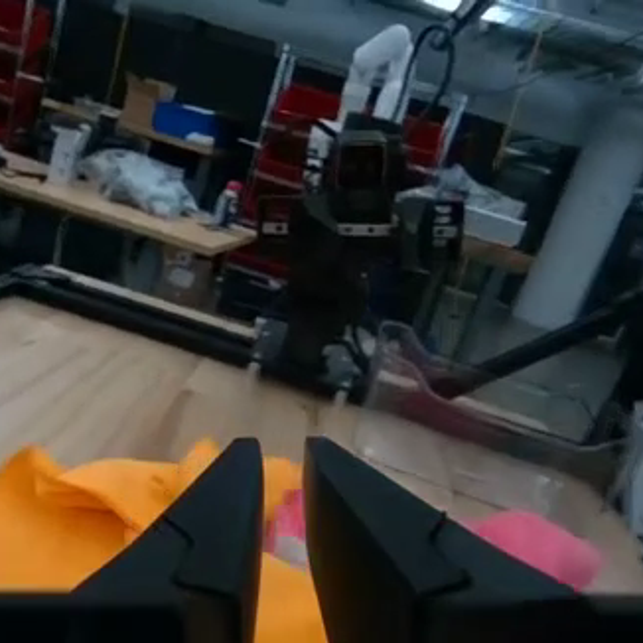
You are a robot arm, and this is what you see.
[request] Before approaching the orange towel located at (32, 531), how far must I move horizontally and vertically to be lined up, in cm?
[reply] Move 12.5 cm left and 16.0 cm down.
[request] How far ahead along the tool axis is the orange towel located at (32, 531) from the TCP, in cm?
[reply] I'd say 21.3 cm.
